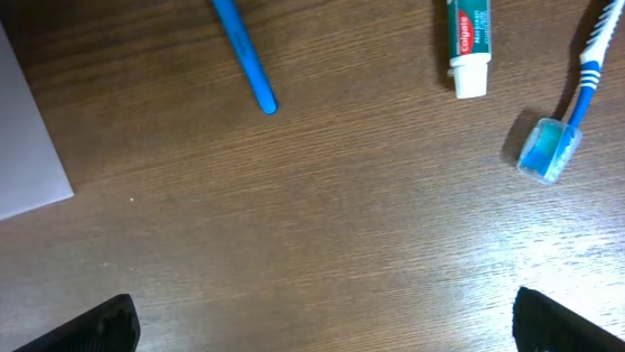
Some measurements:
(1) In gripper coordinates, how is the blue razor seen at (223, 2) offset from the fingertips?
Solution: 5.4 cm to the left, 7.9 cm up, 17.1 cm forward
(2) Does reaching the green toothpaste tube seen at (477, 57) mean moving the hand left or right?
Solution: right
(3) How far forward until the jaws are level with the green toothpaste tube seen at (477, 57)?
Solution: 14.4 cm
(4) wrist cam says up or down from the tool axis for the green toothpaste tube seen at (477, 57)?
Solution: up
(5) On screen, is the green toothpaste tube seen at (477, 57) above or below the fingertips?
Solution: above
